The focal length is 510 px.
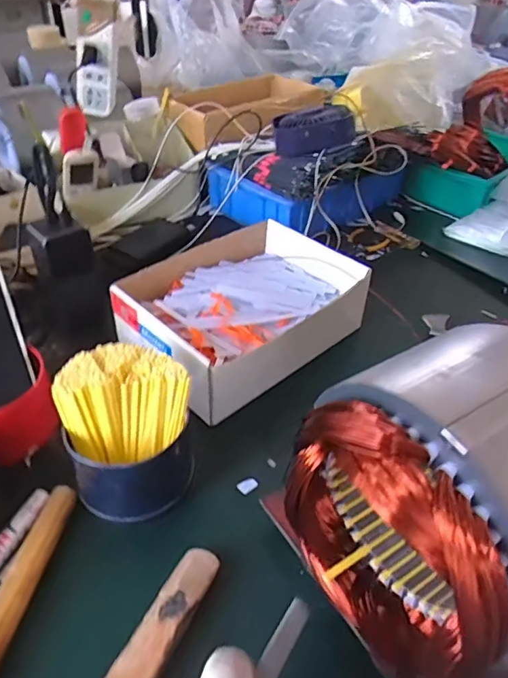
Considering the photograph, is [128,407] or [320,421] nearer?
[320,421]

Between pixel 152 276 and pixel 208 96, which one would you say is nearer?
pixel 152 276

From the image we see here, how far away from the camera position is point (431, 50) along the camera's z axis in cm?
97.0

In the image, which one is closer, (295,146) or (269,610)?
(269,610)

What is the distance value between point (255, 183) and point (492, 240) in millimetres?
363

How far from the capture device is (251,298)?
564 millimetres

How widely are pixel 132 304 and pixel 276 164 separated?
364 millimetres

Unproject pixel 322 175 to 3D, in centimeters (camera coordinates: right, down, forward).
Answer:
(9.9, -23.6, 72.6)

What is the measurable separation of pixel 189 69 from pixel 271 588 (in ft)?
4.020

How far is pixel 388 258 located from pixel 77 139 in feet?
1.602

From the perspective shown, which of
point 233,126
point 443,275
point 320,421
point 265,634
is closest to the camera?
point 320,421

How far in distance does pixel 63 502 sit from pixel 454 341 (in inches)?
12.65

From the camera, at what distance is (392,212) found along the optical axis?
836 mm

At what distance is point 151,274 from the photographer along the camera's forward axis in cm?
57.1

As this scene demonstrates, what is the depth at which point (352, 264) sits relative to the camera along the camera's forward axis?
58.6 cm

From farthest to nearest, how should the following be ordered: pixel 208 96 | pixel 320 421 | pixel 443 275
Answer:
pixel 208 96 > pixel 443 275 > pixel 320 421

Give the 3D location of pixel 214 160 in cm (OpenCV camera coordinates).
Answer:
(-6.3, -28.3, 78.8)

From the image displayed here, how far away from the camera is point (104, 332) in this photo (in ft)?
1.953

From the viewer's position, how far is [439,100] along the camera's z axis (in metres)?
0.981

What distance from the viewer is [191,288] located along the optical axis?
573mm

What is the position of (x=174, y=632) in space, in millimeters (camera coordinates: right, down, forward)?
(-52, 190, 337)

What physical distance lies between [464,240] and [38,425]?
652 millimetres

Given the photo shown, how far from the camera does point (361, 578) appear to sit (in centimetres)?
32.4
